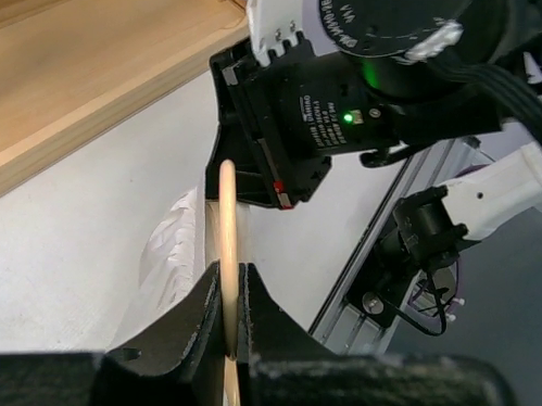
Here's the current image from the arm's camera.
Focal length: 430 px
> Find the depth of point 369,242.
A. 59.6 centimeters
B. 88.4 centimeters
A
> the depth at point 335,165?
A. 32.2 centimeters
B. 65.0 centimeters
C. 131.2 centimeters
B
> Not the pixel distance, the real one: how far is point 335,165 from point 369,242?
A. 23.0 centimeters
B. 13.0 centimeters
B
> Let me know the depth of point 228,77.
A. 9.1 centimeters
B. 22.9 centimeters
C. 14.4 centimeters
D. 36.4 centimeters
B
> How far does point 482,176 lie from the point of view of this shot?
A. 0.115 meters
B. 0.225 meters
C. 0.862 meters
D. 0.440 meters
D
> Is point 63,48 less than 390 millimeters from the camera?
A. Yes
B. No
B
